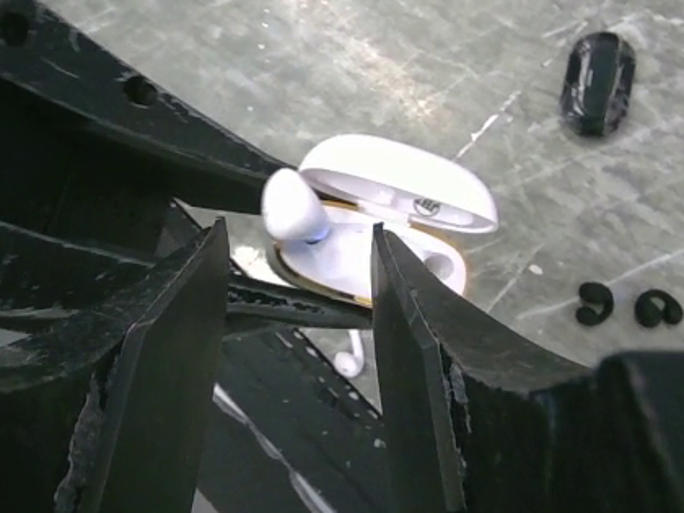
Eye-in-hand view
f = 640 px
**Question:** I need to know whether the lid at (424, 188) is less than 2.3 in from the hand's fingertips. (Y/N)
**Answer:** Y

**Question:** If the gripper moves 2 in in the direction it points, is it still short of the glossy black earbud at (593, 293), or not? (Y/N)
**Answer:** Y

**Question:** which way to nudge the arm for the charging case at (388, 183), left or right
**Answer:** right

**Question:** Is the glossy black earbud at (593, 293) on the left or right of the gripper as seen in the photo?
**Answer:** right

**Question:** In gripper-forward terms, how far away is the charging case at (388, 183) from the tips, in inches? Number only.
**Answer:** 0.5

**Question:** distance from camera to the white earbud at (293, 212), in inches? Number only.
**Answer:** 5.9

